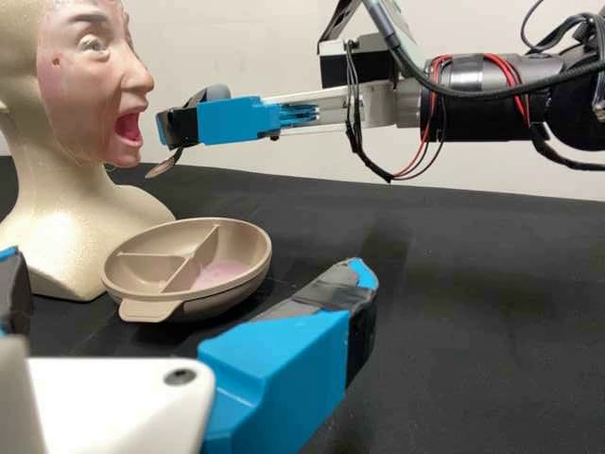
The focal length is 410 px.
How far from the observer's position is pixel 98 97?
405 mm

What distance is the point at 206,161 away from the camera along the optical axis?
0.832 meters

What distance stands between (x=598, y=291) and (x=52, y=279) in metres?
0.546

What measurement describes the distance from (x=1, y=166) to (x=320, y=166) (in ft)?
2.125

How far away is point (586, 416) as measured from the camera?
0.290 meters

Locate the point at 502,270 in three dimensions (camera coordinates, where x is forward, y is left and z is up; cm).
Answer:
(44.6, -21.4, -4.7)

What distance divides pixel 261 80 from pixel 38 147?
0.393m

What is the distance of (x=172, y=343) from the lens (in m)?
0.371

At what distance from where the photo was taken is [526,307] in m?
0.392

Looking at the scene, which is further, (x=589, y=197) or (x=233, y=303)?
(x=589, y=197)

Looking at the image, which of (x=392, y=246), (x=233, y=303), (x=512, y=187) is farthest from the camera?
(x=512, y=187)

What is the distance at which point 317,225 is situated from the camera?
1.847ft

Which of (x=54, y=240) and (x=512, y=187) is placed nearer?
(x=54, y=240)

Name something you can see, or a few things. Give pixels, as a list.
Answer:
- small grey spoon [160, 170]

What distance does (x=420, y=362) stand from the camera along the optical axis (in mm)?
338

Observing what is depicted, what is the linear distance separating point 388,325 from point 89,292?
30.5 cm

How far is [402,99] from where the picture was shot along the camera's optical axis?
0.323m

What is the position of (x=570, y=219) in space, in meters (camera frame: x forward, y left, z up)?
(0.548, -0.352, 0.010)
